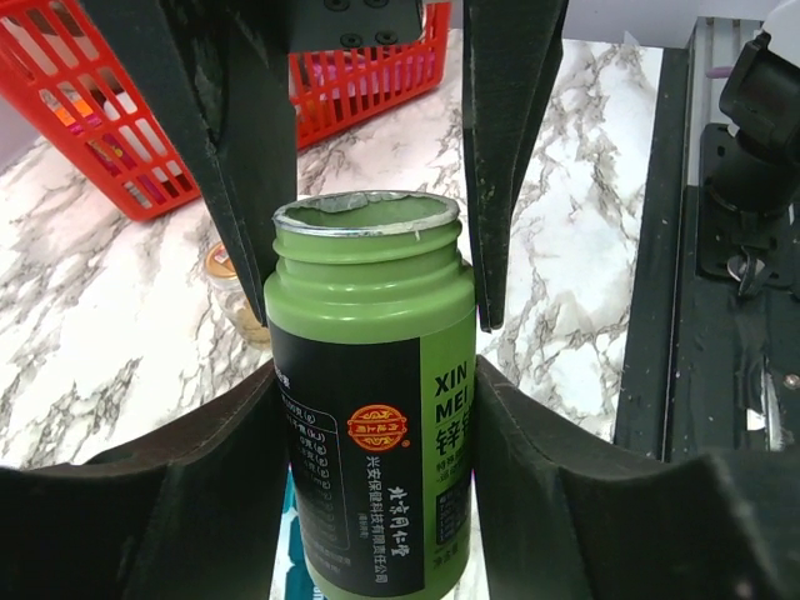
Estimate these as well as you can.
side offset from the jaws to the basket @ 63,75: left by 24.3 cm
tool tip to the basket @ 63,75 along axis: 27.6 cm
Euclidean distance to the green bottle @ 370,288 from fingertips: 6.0 cm
